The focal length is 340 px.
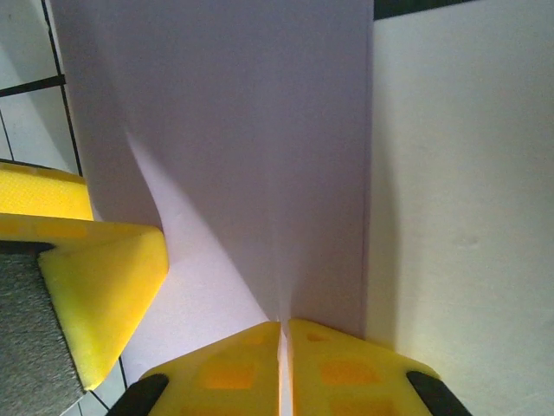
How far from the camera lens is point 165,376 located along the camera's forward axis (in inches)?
2.50

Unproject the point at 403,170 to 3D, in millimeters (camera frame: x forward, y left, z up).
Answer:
(63, -24, 8)

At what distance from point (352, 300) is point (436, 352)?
0.020m

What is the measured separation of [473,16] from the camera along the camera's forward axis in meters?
0.051

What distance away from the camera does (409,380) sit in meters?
0.060

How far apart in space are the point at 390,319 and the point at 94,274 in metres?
0.065

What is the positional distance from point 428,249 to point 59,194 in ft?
0.427

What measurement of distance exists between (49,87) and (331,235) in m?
0.151

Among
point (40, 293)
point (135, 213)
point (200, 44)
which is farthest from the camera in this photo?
point (135, 213)

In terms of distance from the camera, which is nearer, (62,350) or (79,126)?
(62,350)

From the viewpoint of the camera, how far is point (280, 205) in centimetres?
8.4

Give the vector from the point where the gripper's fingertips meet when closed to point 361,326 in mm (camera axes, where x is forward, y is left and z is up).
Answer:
(-15, -17, 8)

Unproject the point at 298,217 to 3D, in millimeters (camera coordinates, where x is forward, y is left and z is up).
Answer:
(82, -5, -2)

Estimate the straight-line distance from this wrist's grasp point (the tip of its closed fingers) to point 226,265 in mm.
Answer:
27

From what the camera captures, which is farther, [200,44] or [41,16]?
[41,16]

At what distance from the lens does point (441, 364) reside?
0.225 feet

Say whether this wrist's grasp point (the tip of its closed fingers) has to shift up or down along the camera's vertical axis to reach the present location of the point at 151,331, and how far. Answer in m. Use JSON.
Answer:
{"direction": "down", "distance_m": 0.019}

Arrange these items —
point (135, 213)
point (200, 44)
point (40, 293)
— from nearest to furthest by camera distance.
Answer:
point (40, 293) < point (200, 44) < point (135, 213)

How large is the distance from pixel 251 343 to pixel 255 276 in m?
0.024

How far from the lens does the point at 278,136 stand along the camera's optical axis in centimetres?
7.9

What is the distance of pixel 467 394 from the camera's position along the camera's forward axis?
67mm

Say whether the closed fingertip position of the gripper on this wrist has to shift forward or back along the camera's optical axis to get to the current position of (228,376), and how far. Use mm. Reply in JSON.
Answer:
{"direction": "back", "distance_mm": 26}

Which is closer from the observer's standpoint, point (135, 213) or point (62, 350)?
point (62, 350)

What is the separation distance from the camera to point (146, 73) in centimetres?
10.5

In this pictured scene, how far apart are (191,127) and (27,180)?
0.230ft

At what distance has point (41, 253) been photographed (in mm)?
65

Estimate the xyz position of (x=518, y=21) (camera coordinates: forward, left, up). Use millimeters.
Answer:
(48, -34, 27)
